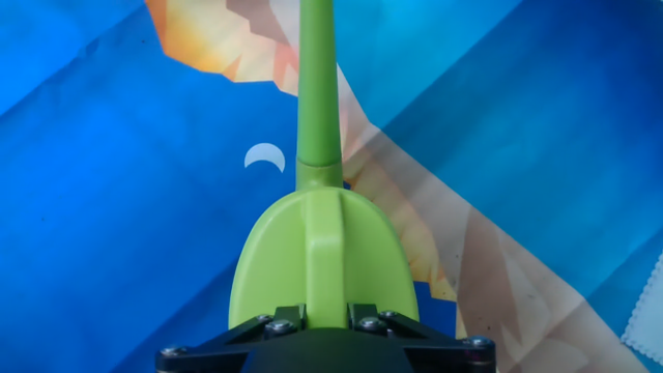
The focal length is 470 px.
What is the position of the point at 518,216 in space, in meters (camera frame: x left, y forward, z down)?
(-0.167, 0.427, 0.031)

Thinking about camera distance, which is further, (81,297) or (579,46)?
(579,46)

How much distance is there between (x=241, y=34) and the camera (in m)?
0.43

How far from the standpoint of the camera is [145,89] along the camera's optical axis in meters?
0.42

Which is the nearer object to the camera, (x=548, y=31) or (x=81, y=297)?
(x=81, y=297)

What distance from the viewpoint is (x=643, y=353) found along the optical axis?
16.67 inches

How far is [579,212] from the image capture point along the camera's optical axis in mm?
429

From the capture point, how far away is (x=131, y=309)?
0.41 metres

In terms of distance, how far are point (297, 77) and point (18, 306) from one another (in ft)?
1.03

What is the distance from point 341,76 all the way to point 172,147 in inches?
6.51

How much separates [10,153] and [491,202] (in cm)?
43.0

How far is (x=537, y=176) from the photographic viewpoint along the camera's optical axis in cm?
43.0

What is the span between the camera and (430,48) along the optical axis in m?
0.43

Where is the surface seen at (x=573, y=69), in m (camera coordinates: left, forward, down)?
(-0.221, 0.436, -0.104)

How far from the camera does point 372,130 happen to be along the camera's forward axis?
42.6 centimetres

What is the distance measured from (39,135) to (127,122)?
0.08 m

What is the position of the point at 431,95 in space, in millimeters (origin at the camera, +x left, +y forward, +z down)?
(-89, 430, -79)

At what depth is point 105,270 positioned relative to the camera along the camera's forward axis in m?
0.41

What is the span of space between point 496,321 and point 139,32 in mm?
413

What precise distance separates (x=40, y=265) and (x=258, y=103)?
9.27 inches
